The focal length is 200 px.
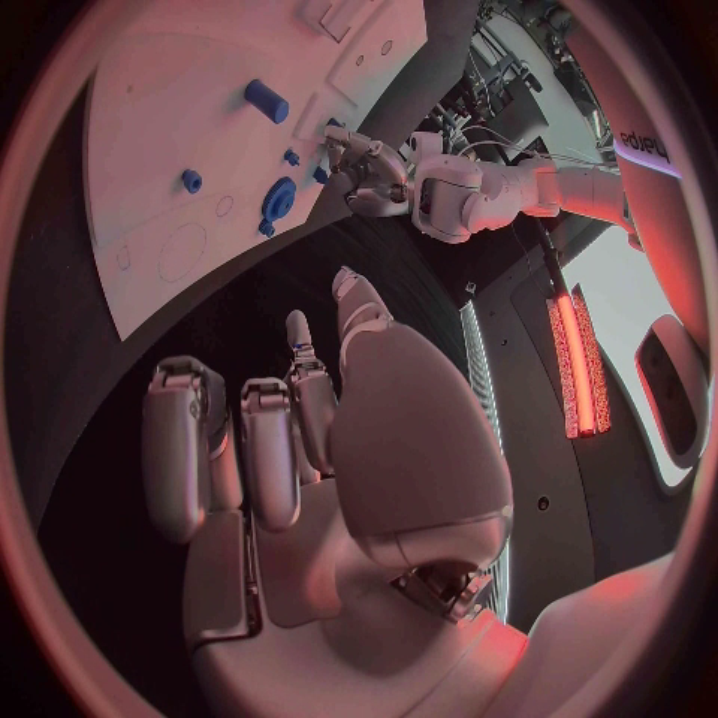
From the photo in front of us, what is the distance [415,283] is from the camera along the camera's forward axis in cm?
195.6

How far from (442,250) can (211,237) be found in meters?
2.81

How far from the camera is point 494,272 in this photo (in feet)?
7.29

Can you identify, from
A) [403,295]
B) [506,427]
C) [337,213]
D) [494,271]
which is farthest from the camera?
[494,271]

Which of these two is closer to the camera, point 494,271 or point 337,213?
point 337,213

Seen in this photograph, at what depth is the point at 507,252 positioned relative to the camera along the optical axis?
202.2 cm

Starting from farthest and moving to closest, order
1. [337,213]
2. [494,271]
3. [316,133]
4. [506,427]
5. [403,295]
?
[494,271]
[403,295]
[506,427]
[337,213]
[316,133]

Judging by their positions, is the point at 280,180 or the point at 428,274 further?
the point at 428,274

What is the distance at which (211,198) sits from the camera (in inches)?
5.94

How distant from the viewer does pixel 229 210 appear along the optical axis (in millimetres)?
188

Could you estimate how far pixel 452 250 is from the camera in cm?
234.4

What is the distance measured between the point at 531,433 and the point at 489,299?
1581mm

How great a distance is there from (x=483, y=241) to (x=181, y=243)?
292.7 cm

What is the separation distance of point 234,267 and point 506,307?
2458 millimetres

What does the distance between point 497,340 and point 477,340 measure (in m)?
0.27

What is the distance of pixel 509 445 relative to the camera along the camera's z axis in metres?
1.14

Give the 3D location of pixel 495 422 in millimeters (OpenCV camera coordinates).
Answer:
(1108, 397, 1314)

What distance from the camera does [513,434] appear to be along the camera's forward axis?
45.14 inches

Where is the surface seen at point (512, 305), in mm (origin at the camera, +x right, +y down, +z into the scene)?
(1722, -462, 1762)

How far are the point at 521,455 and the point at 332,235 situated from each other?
5.758ft

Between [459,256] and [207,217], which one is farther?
[459,256]

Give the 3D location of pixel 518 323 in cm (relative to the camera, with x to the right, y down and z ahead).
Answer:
(162.0, -27.8, 158.3)

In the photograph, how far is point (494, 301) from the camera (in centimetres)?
206.2
